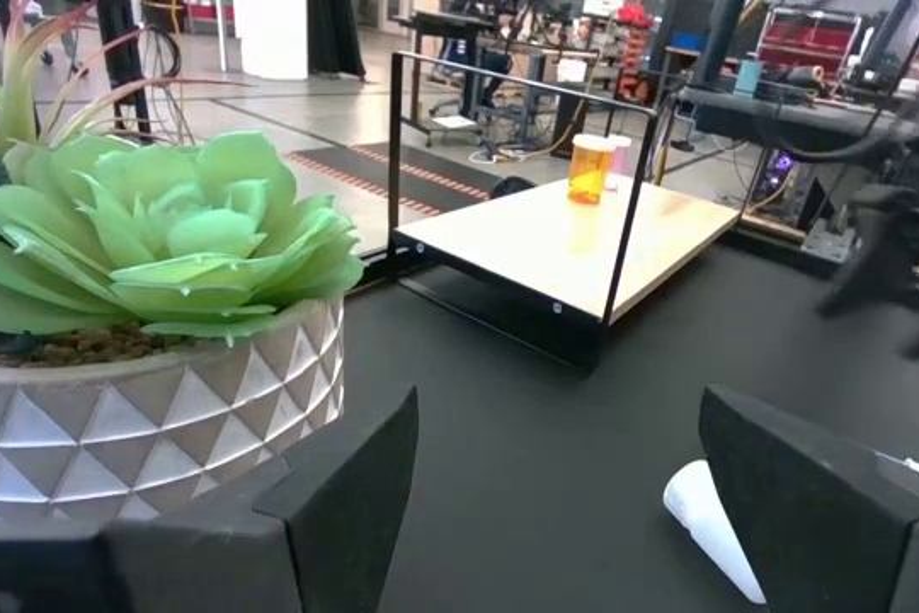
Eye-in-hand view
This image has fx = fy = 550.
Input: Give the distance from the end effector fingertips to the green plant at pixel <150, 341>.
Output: about 3.9 inches
